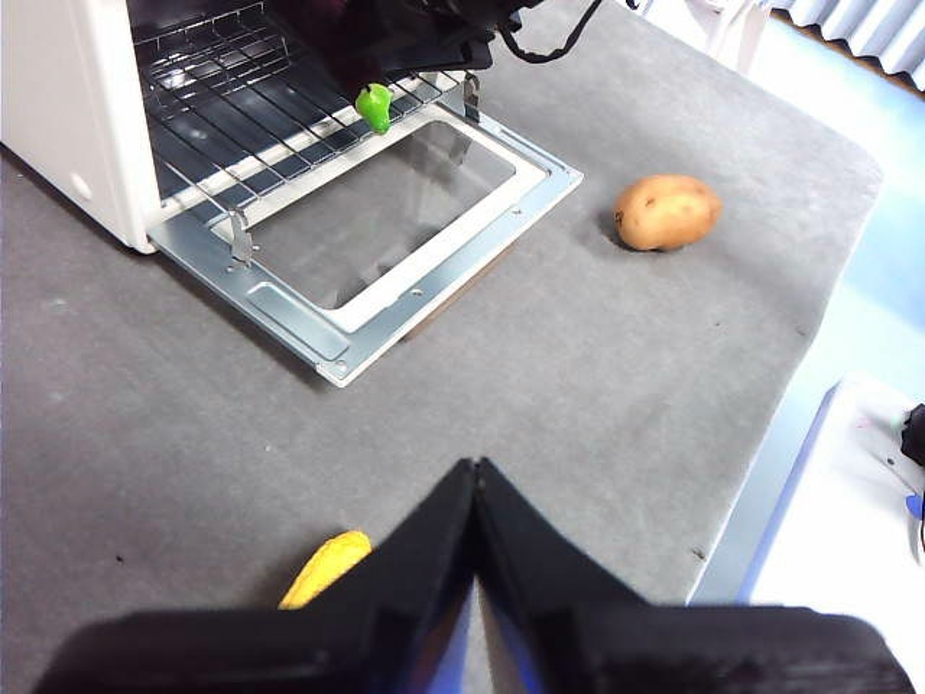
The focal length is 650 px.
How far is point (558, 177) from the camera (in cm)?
53.0
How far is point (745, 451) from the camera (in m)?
0.468
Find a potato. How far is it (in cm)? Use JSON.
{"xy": [669, 210], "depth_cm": 53.7}
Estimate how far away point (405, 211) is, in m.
0.533
